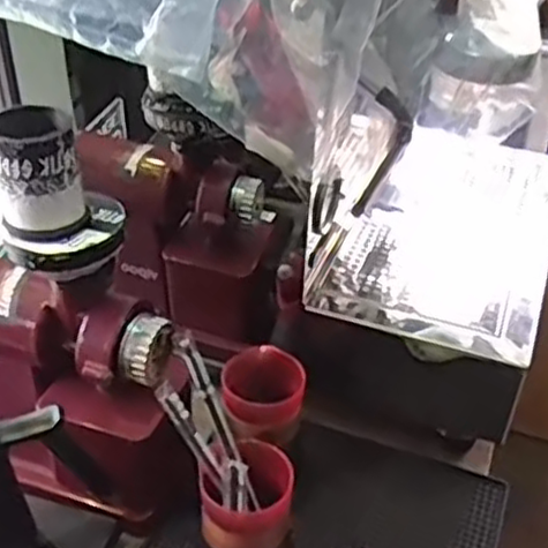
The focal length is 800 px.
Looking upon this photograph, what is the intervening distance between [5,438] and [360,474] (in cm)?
35.7

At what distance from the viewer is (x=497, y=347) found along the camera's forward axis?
27.56 inches

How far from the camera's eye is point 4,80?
1310 millimetres

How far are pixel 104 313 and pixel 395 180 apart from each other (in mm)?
524

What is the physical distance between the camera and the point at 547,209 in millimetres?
1002

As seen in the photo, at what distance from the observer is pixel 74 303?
64.7cm

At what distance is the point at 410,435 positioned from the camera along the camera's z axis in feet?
2.602

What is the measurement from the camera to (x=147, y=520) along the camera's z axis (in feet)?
2.344

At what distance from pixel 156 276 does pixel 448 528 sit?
406 millimetres

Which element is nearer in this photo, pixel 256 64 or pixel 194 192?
pixel 194 192

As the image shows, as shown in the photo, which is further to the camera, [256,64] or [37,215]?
[256,64]

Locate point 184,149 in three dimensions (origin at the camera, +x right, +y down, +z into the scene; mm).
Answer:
(-90, -124, 818)

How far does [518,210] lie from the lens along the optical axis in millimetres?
1023

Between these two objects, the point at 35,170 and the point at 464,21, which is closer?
the point at 35,170

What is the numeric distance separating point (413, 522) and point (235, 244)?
0.343 meters

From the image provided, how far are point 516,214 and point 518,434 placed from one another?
1031 mm

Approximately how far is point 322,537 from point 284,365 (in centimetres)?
20.7

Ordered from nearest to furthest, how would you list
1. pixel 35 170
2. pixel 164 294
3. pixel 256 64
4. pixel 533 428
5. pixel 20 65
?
pixel 35 170
pixel 164 294
pixel 256 64
pixel 20 65
pixel 533 428

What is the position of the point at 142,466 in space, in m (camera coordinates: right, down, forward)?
(-0.120, 0.176, 0.733)

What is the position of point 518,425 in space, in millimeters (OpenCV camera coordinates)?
(589, 363, 1896)

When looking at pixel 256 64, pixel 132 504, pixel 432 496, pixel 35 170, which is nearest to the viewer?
pixel 35 170

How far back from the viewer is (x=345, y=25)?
603mm

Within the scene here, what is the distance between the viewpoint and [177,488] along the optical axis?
73.6 cm
